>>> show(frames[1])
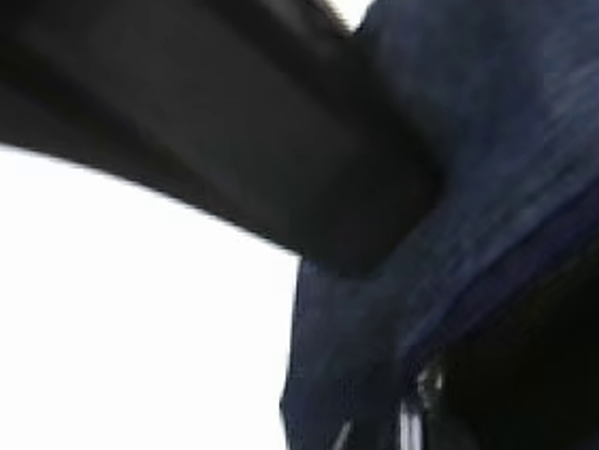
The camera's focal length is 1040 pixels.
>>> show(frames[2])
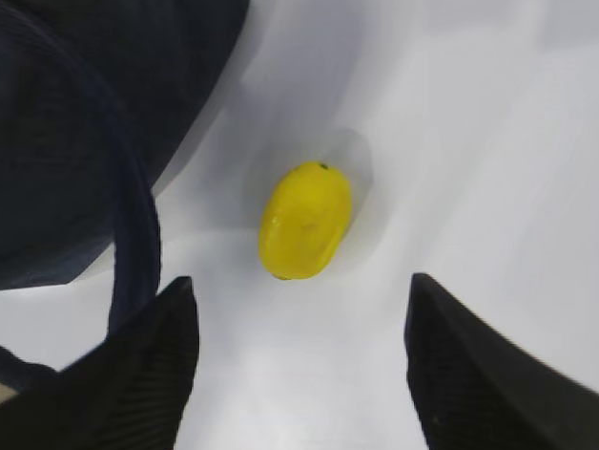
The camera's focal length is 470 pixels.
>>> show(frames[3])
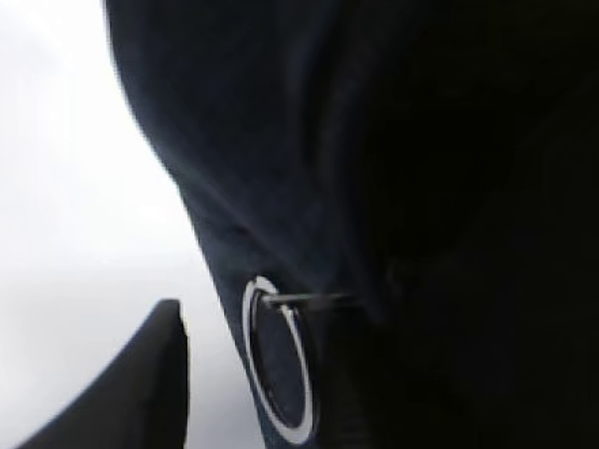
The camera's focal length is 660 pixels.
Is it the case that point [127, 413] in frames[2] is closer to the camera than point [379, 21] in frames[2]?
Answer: yes
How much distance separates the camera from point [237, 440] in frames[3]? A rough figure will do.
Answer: Measured from the camera, point [237, 440] in frames[3] is 7 in away.
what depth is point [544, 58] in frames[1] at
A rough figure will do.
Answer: From where the picture was taken, point [544, 58] in frames[1] is about 5 in away.
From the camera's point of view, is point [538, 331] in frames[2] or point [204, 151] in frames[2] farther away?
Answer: Of the two, point [204, 151] in frames[2] and point [538, 331] in frames[2], the farther is point [204, 151] in frames[2].
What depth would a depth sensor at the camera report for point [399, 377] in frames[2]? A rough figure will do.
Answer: From where the picture was taken, point [399, 377] in frames[2] is about 11 in away.
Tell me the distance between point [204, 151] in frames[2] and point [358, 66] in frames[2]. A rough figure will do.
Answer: Measured in 3D, the distance from point [204, 151] in frames[2] to point [358, 66] in frames[2] is 5 in.
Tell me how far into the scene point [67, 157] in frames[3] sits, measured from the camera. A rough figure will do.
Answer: Along the camera's viewing axis, point [67, 157] in frames[3] is 9 in out.
